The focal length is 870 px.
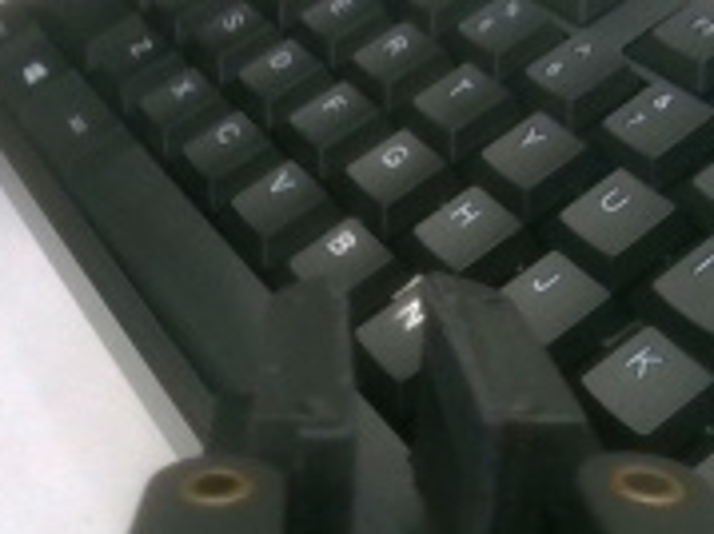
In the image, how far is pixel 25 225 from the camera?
7.44 inches

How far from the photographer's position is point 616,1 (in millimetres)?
173

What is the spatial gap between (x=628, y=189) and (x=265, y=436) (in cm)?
9.3

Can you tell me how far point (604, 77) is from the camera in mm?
158

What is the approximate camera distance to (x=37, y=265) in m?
0.181

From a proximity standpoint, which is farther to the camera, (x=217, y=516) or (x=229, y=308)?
(x=229, y=308)

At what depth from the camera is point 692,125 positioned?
14.8 cm

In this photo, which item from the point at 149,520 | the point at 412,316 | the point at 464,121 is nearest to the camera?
the point at 149,520

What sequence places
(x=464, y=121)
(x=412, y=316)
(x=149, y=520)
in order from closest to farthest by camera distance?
(x=149, y=520), (x=412, y=316), (x=464, y=121)

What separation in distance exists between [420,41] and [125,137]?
0.203ft

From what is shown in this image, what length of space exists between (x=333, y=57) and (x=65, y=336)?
78mm

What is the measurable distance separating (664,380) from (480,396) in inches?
2.20

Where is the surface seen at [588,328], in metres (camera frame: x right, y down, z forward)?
(0.034, 0.009, 0.130)

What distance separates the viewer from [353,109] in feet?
0.540

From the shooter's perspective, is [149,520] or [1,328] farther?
[1,328]

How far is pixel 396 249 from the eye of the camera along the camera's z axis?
0.488ft

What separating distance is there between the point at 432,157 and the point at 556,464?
0.286 ft

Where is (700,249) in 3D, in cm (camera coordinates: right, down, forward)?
(5.1, -0.3, 13.3)

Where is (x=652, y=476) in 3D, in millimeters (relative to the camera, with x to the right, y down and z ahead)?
(24, 17, 71)

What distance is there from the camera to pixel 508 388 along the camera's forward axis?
0.254ft

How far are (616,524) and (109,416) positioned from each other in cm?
11.3

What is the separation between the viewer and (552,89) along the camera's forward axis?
158 millimetres

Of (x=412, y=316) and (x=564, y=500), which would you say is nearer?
(x=564, y=500)
